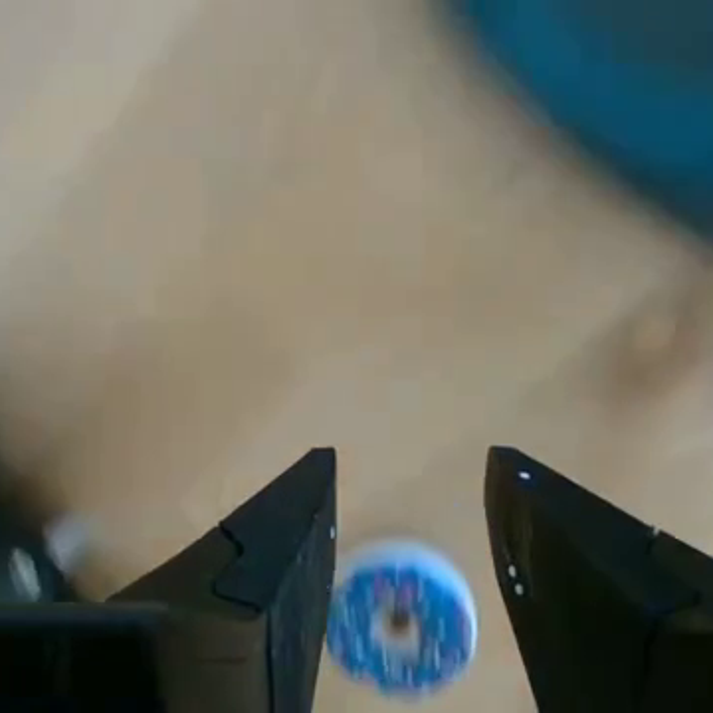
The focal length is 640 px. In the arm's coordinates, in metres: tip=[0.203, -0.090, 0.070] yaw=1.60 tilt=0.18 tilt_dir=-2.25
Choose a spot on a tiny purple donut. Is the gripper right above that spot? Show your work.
Tiny purple donut: pixel (401, 614)
Where the gripper would land: (407, 363)
Gap right in the image ≈ -0.001 m
Gap up in the image ≈ -0.086 m
Image right, in the arm's axes = (cos(yaw), sin(yaw)) = (cos(1.60), sin(1.60)) = (-0.029, 1.000)
Image up, in the arm's axes = (-sin(yaw), cos(yaw)) = (-1.000, -0.029)
Move = gap right × image right + gap up × image up = -0.001 × (-0.029, 1.000) + (-0.086) × (-1.000, -0.029) = (0.086, 0.001) m
Target = tip + move = (0.203, -0.090) + (0.086, 0.001) = (0.289, -0.089) m
Distance to move = √(0.086² + 0.001²) = 0.086 m
Lined up (within 0.02 m)? 0.086 ≥ 0.02, so no
